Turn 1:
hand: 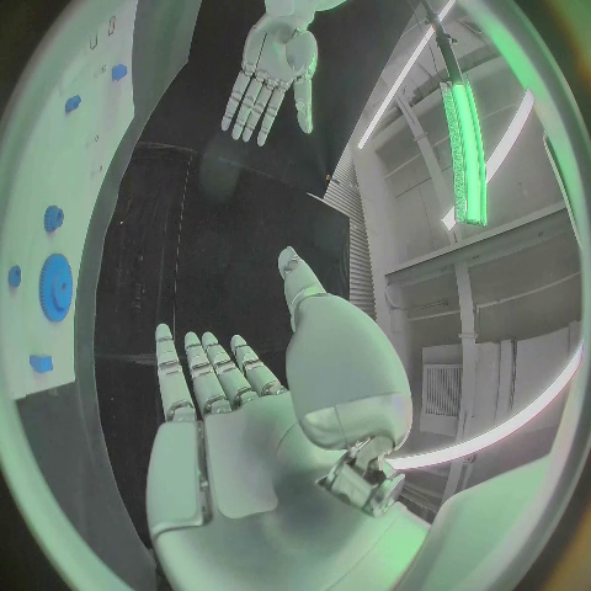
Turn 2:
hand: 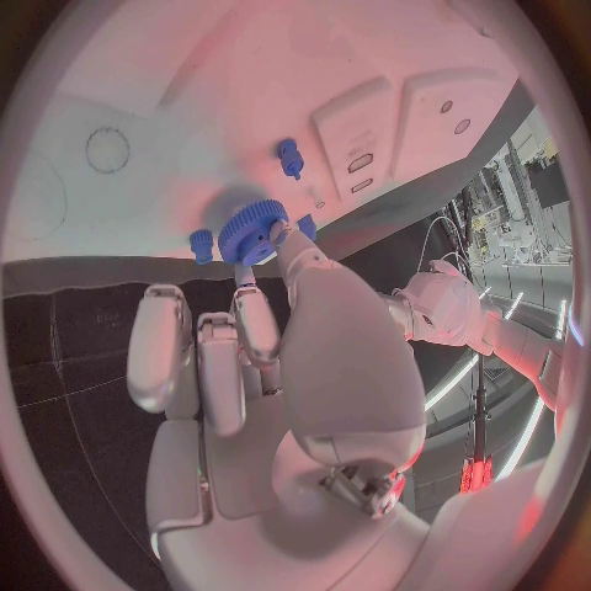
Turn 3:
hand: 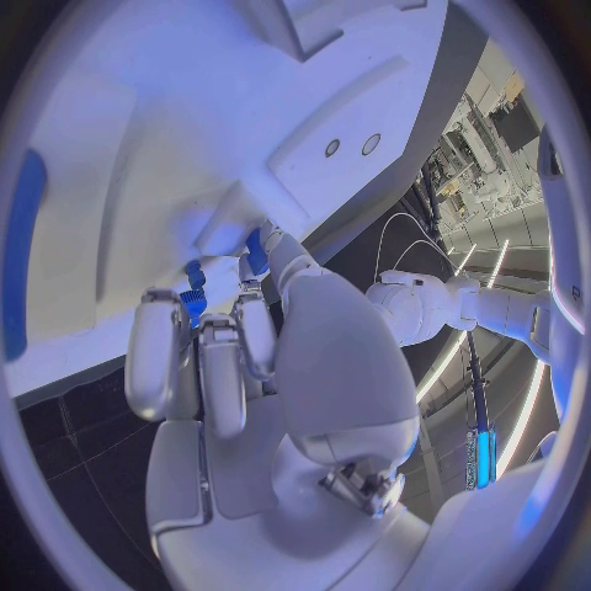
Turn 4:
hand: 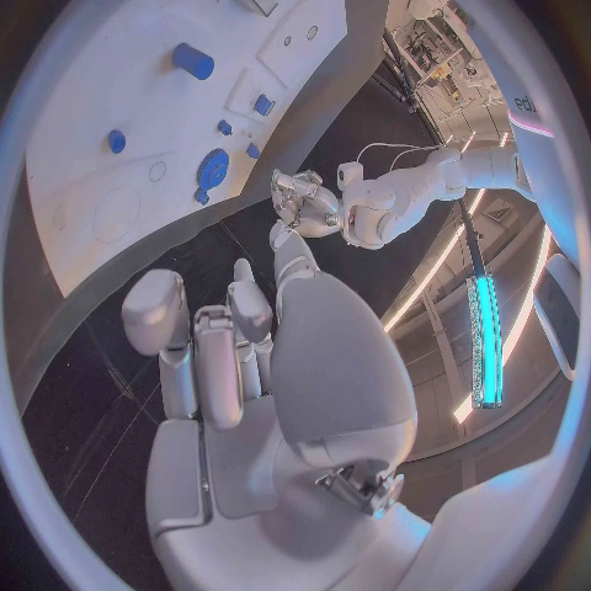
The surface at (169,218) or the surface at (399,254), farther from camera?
The surface at (399,254)
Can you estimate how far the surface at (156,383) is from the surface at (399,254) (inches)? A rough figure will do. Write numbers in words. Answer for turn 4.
Sixty-one inches
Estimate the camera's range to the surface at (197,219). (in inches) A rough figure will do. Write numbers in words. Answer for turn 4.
Twelve inches
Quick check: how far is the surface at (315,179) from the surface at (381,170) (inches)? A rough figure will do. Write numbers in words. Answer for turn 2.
Three inches
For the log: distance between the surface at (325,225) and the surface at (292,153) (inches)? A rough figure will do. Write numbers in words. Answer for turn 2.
Seven inches
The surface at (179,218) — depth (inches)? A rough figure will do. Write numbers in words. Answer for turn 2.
Four inches
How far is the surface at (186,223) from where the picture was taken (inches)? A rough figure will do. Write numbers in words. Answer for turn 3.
Three inches
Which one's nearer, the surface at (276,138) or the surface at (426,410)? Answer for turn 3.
The surface at (276,138)
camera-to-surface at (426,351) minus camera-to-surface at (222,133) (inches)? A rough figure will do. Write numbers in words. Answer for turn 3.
Thirty-seven inches
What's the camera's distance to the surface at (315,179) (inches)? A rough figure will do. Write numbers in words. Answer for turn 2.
Five inches
